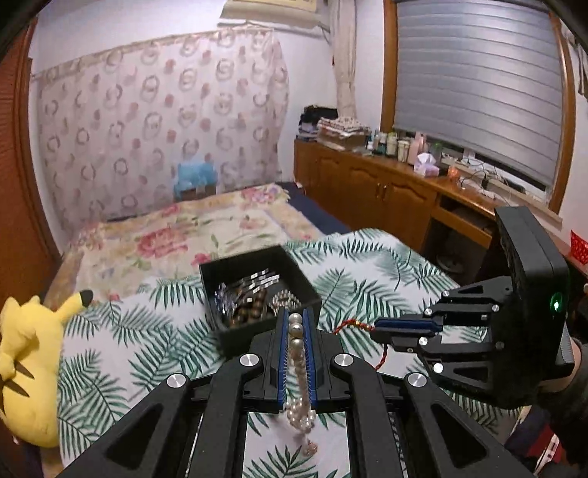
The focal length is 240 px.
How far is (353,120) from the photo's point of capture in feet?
5.863

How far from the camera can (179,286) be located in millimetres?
349

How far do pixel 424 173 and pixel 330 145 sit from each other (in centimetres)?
84.6

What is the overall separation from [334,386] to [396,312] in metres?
0.296

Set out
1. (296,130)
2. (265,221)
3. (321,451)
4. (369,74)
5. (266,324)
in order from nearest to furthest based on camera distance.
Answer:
(321,451)
(266,324)
(265,221)
(369,74)
(296,130)

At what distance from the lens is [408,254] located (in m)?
0.446

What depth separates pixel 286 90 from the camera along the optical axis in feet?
6.211

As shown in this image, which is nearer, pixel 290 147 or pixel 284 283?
pixel 284 283

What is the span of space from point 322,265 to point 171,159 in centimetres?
186.0

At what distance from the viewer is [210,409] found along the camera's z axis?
51 mm

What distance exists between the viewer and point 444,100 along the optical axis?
48.65 inches

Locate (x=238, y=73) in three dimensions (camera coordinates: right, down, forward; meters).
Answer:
(-0.475, -1.432, 1.633)

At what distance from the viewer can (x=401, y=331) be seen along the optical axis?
16.7 cm

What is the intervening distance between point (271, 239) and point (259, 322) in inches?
31.08

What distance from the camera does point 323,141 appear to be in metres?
1.889

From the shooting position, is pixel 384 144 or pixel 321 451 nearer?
pixel 321 451

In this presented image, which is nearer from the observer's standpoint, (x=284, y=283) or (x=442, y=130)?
(x=284, y=283)

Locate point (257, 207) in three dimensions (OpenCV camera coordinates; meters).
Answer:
(-0.206, -0.176, 1.315)

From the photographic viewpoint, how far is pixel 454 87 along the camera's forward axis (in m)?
1.119

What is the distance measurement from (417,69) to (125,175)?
2.481m

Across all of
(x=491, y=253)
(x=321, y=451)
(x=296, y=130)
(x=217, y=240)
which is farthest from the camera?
(x=296, y=130)

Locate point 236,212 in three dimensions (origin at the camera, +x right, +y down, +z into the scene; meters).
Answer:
(-0.310, -0.148, 1.258)

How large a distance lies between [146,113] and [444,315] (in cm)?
211.9
